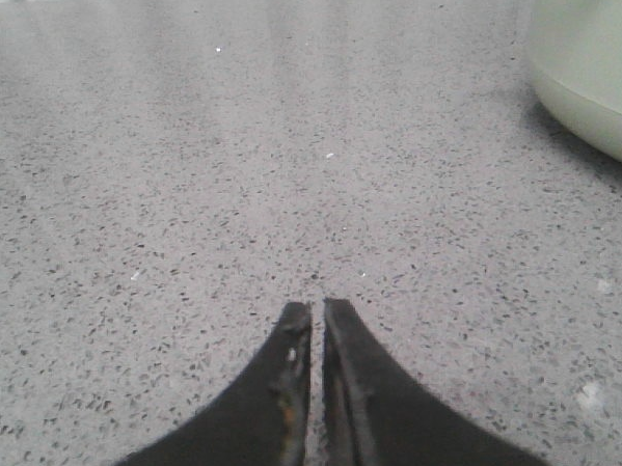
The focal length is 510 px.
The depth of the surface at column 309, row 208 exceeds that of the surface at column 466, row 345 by 7 cm.
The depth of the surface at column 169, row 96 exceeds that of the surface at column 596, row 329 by 18 cm.
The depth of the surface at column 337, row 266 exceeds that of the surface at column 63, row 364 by 3 cm.
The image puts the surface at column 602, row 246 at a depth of 21 cm.
